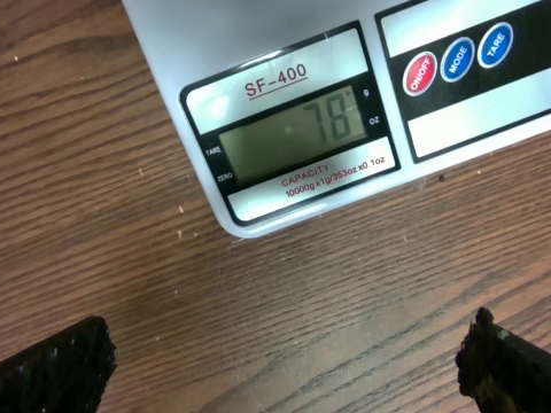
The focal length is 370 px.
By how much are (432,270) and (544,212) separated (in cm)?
5.6

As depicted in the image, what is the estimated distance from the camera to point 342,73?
13.2 centimetres

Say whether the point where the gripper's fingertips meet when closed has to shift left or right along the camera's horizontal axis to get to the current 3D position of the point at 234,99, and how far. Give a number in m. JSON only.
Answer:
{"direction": "left", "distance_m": 0.019}

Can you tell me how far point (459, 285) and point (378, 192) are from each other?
0.211 ft

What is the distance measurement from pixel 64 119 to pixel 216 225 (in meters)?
0.075

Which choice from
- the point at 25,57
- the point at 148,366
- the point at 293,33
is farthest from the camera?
the point at 148,366

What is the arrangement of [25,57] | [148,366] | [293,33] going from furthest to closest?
[148,366]
[25,57]
[293,33]

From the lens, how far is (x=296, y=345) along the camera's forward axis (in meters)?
0.173

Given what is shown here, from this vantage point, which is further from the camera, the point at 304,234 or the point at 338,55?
the point at 304,234

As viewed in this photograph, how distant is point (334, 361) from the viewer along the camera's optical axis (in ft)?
0.573

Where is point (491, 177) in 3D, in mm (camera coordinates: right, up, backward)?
(94, 13, -157)

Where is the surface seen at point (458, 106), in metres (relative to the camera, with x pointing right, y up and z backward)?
(0.069, 0.038, -0.136)

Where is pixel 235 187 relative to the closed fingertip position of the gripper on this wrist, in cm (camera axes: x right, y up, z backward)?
(-1.9, 4.1, -4.9)

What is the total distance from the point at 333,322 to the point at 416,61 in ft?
0.380

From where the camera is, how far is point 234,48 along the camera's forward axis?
0.130 m

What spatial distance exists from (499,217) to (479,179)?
0.066 feet

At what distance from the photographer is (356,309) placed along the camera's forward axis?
170 mm

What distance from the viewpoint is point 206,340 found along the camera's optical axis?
0.174m

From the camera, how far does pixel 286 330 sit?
0.172m

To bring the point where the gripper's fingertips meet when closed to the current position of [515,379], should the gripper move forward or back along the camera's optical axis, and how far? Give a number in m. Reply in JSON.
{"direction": "back", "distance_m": 0.020}

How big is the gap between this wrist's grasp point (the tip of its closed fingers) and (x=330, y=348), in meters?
0.087

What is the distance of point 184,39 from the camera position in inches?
5.07

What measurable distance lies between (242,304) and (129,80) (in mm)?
106

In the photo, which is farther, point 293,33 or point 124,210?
point 124,210

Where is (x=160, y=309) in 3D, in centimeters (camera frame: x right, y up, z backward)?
(-5.2, -4.7, -17.1)

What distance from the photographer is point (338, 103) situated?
135 millimetres

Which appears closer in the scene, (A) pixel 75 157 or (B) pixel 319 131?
(B) pixel 319 131
